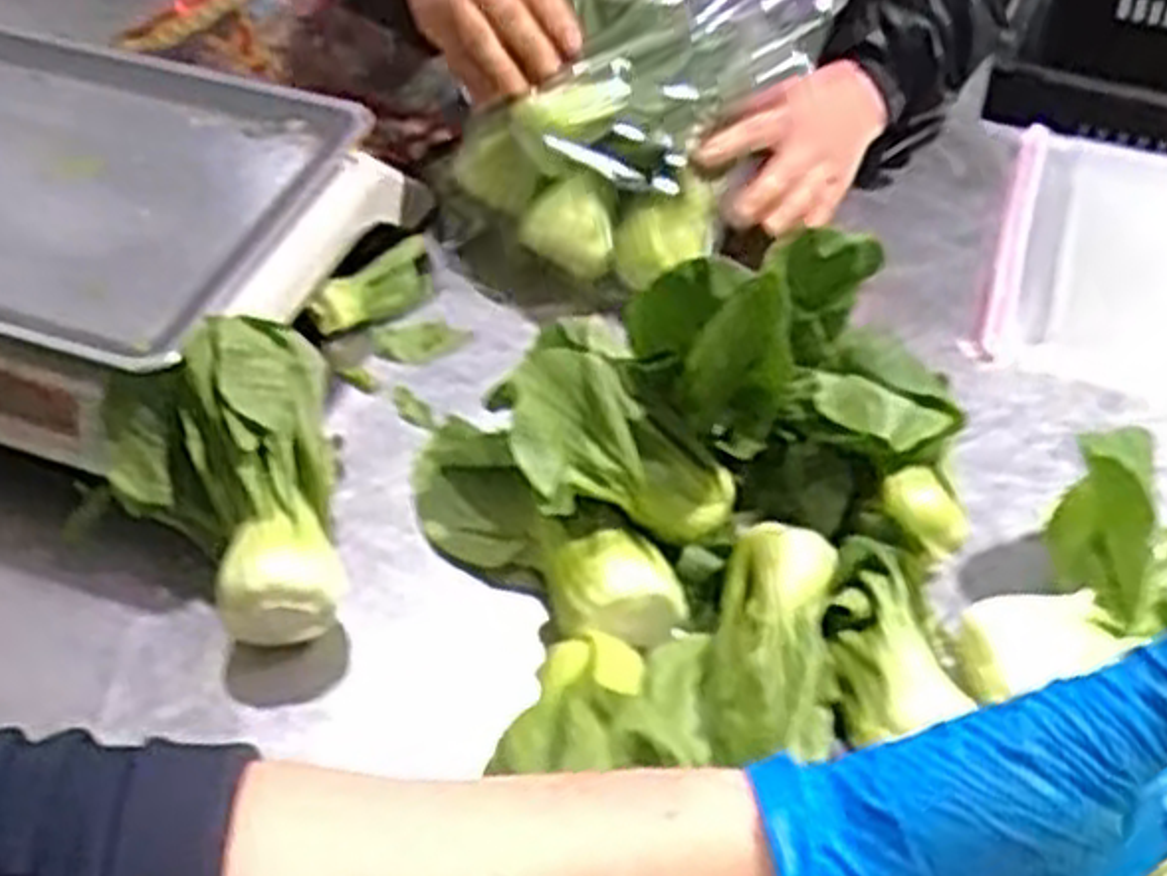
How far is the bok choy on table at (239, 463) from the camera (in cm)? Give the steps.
Edge pixels: (241, 316), (243, 645)
True span ≈ 16.4 cm
Span in pixels = √((243 − 241)² + (645 − 316)²) = 329 px
Focal length ≈ 1400 px
Distance = focal length × true span / span in pixels = 1400 × 16.4 / 329 = 69.8 cm
